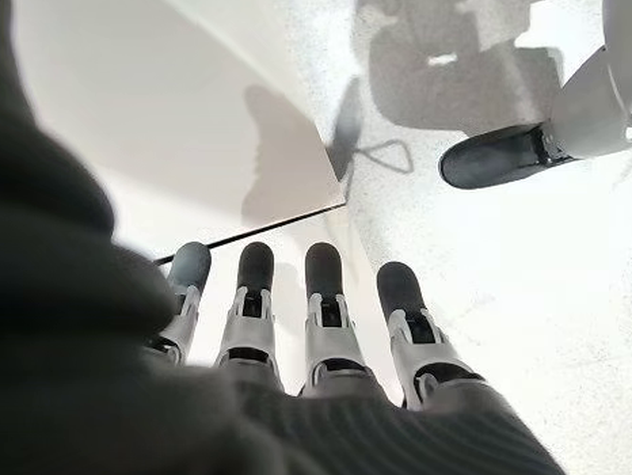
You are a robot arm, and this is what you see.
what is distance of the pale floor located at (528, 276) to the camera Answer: around 554mm
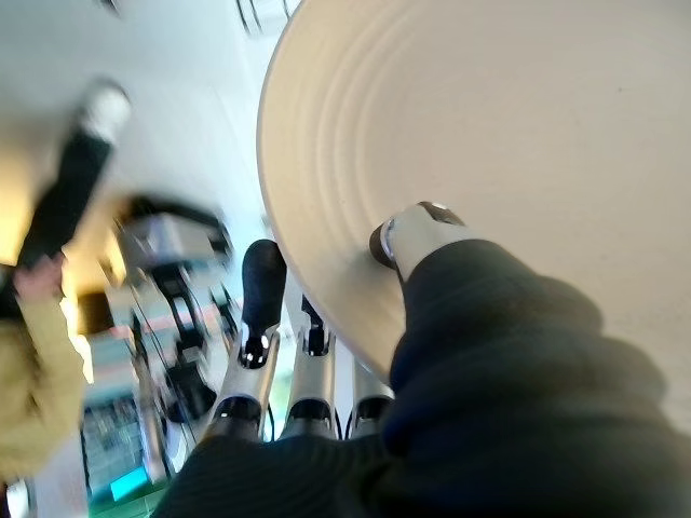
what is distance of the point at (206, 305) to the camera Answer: around 1502mm
